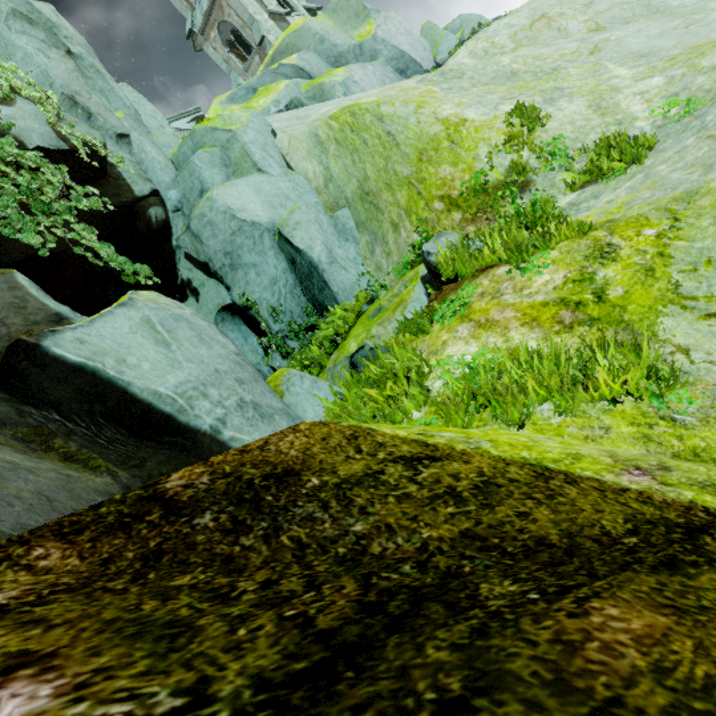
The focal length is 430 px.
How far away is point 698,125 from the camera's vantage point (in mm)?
5881

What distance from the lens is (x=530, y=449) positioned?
1915 millimetres

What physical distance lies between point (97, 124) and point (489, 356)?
1045cm

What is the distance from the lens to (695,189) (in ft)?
15.4

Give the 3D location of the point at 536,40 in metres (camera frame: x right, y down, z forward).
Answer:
(6.34, -11.31, 14.28)

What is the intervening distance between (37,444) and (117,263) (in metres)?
4.69

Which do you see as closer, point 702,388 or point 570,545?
point 570,545

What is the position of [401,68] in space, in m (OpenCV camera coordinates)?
(2.35, -15.47, 21.74)

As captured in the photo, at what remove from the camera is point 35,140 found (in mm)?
6961

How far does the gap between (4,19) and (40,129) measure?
12.4ft

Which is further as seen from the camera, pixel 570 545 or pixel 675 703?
pixel 570 545

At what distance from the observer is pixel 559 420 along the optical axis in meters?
2.77

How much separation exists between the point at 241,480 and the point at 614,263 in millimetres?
4219

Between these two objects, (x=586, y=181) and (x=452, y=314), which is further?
(x=586, y=181)

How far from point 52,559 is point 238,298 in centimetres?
989

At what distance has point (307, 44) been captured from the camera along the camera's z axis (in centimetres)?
2202

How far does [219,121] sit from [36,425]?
1057cm

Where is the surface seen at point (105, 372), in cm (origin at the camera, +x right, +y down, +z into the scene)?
(-168, 9, 291)

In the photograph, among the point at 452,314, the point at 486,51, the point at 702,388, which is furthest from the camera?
the point at 486,51

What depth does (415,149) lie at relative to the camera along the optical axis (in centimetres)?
926

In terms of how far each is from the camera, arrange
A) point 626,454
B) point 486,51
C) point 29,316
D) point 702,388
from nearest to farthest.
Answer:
point 626,454
point 702,388
point 29,316
point 486,51

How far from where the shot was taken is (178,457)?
121 inches

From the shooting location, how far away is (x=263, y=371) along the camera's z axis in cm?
1167
